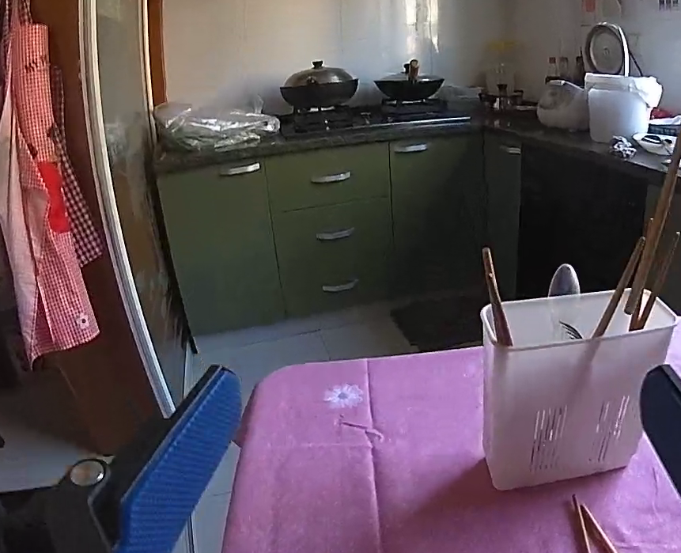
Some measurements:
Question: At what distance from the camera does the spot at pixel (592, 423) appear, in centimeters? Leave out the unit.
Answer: 33.2

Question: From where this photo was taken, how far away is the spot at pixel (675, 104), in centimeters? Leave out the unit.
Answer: 139.4

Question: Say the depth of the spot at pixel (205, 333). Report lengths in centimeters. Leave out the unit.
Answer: 194.0

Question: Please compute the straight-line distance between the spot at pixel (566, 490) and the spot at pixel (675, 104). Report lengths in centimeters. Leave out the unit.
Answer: 167.5

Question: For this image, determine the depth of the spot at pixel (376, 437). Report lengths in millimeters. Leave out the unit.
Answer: 460

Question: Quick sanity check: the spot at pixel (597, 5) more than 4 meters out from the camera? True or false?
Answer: False.

